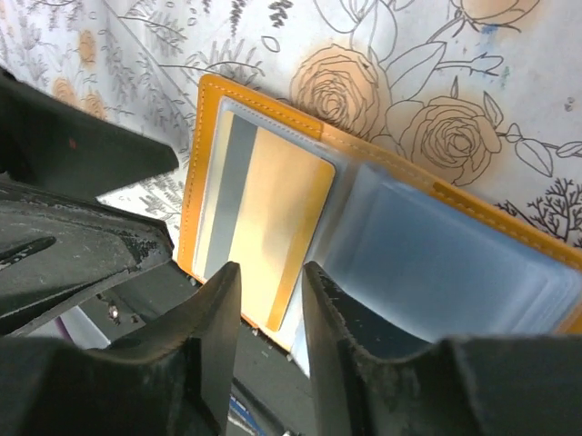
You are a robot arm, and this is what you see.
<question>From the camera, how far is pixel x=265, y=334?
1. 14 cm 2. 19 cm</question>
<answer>2</answer>
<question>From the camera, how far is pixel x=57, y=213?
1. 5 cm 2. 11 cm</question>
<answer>2</answer>
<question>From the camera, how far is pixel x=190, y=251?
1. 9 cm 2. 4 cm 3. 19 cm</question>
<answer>3</answer>
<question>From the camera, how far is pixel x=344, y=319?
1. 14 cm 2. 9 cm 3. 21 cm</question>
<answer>2</answer>
